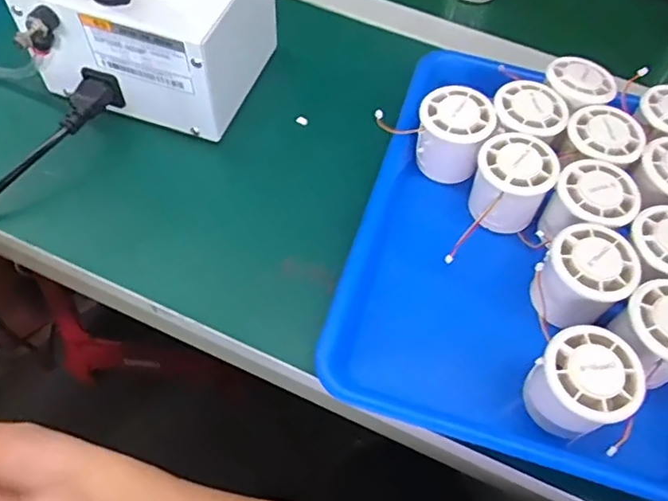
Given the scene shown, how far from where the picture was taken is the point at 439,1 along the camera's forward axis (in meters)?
0.639

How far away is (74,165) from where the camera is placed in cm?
49.6

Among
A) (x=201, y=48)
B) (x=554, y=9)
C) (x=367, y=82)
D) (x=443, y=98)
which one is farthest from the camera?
(x=554, y=9)

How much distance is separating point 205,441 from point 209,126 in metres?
0.844

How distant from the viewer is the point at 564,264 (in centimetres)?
37.3

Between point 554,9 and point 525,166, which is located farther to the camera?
point 554,9

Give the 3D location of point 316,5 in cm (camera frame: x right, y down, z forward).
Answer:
(-1.8, -25.2, 60.6)

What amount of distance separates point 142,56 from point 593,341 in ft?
1.190

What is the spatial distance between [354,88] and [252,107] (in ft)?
0.297

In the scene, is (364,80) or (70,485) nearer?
(70,485)

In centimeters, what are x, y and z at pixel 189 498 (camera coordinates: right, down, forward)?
(-10.3, 17.7, 43.1)

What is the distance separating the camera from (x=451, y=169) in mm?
462

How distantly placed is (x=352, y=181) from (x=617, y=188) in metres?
0.200

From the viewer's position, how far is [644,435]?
0.360 m

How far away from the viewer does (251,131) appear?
0.505 metres

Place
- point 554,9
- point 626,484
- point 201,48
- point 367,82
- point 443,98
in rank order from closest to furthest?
point 626,484, point 201,48, point 443,98, point 367,82, point 554,9

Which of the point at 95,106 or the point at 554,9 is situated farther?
the point at 554,9

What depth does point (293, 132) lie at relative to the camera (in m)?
0.504

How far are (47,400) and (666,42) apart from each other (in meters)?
1.150

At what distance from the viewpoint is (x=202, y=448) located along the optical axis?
3.821 ft

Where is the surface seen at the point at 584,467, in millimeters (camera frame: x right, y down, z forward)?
(145, 125, 341)

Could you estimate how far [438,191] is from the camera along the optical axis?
47.7cm

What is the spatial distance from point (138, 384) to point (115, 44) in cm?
81.8
